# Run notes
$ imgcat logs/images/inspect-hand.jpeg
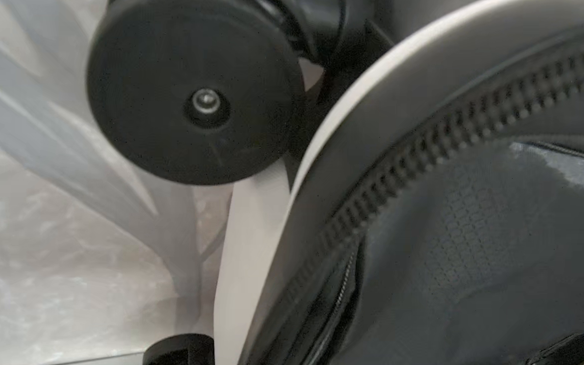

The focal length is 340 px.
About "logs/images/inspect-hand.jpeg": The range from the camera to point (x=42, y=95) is 18.4 cm.
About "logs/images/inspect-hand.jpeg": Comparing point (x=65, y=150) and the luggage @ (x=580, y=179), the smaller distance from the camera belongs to the luggage @ (x=580, y=179).
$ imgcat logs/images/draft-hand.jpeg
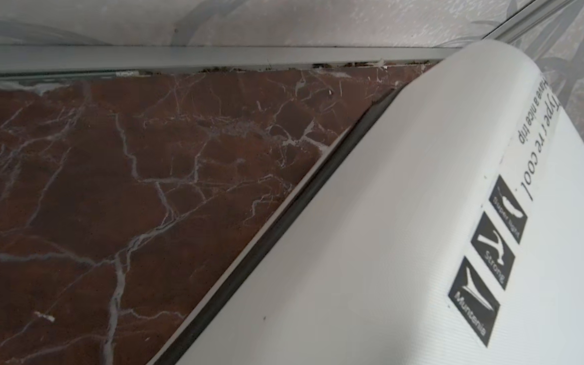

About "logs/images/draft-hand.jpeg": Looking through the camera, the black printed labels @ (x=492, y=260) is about 14.2 cm away.
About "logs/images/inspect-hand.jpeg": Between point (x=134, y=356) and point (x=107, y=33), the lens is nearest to point (x=107, y=33).
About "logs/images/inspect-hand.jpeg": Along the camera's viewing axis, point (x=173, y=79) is 9.1 cm out.
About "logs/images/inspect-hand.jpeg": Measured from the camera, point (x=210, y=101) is 9.6 cm away.
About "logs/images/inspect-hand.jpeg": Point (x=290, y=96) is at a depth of 9.7 cm.
